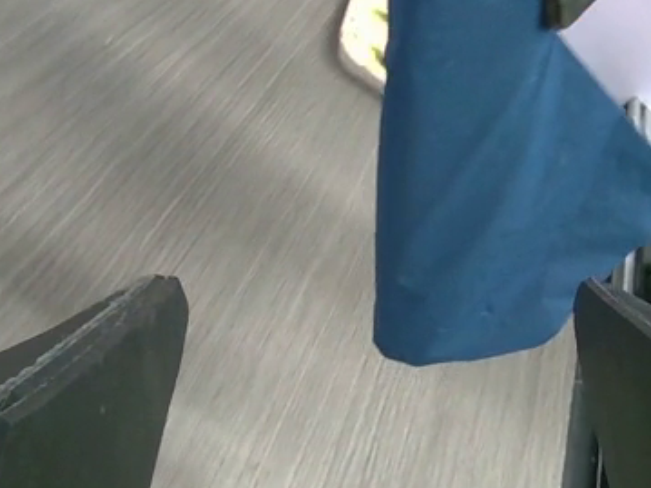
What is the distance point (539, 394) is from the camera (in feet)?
1.49

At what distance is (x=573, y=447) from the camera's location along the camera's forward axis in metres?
0.45

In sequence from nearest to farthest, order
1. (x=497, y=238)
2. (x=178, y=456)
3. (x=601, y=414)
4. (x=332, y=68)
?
(x=601, y=414) < (x=497, y=238) < (x=178, y=456) < (x=332, y=68)

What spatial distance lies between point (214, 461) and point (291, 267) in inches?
4.66

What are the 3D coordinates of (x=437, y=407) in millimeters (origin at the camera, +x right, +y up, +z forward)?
(65, -93, 406)

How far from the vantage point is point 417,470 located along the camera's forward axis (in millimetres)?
377

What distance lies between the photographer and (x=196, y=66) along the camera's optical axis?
44.7cm

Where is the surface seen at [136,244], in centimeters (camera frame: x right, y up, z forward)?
(-9.2, 0.0, 36.0)

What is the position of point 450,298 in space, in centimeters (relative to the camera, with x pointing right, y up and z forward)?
(4.1, -1.7, 22.9)

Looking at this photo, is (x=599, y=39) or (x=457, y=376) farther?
(x=599, y=39)

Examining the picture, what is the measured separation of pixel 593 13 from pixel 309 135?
46.2 centimetres

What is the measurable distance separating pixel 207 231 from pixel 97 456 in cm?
28.1

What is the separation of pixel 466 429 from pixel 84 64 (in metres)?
0.30

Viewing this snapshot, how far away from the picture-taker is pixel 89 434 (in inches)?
4.19

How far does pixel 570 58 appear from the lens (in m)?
0.18

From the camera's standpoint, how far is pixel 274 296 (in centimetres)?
38.7

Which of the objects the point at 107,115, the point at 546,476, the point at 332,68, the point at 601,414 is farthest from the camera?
the point at 332,68

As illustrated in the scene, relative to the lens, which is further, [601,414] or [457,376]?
[457,376]

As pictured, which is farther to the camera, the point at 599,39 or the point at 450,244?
the point at 599,39

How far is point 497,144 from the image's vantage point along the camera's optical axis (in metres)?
0.19

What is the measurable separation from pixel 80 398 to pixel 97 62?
34.0cm

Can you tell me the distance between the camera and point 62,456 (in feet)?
0.32

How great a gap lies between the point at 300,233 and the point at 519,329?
19.7cm
